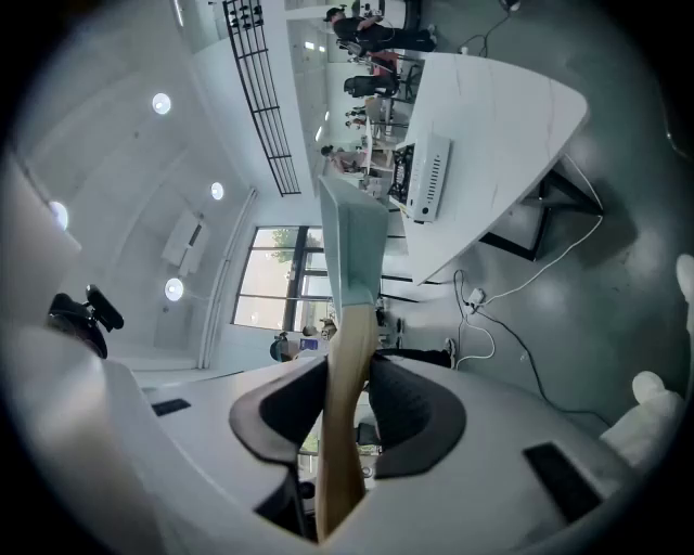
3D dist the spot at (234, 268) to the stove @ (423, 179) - 550 centimetres
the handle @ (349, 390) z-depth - 9 centimetres
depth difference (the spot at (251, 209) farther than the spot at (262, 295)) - 78 centimetres
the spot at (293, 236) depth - 519 centimetres
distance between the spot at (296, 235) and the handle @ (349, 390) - 556 centimetres
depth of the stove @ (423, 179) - 41 centimetres
